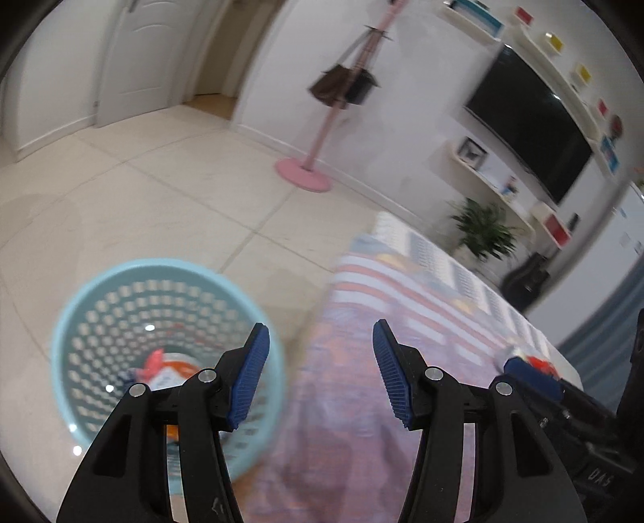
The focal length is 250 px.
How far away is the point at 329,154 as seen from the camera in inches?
60.61

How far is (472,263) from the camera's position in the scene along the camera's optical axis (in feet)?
4.76

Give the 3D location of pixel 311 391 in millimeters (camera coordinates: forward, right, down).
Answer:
(191, -9, 106)

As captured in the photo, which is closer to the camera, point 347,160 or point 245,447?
point 245,447

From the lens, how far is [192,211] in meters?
0.82

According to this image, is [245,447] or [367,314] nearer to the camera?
[245,447]

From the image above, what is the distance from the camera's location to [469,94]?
105.8 centimetres

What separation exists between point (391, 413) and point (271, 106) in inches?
69.86

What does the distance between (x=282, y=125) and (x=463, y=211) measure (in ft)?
4.47

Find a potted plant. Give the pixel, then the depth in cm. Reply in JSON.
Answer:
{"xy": [483, 229], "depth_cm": 129.8}

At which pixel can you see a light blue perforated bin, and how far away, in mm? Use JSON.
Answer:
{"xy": [161, 322], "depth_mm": 319}

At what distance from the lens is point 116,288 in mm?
227

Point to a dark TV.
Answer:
(531, 128)

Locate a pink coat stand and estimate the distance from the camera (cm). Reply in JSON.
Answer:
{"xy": [310, 169], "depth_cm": 142.2}

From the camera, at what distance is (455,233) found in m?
1.63

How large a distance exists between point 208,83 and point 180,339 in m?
2.96

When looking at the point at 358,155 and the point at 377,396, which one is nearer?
the point at 377,396

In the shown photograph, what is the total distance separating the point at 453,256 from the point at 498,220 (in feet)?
1.44

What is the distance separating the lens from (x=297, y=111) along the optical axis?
1403mm

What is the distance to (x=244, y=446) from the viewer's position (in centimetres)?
18.6

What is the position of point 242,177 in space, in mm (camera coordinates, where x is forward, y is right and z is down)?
(1141, -398, -443)
